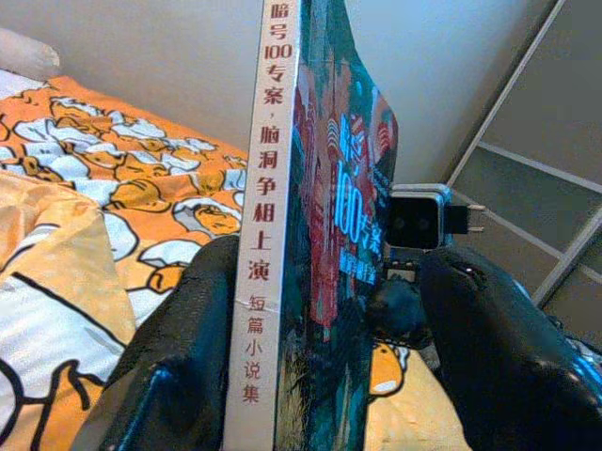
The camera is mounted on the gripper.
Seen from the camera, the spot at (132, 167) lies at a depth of 88.1cm.
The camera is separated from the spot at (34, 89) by 103.0cm.
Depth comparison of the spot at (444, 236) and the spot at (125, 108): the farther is the spot at (125, 108).
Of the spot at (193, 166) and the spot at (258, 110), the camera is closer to the spot at (258, 110).
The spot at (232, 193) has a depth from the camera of 100.7cm.
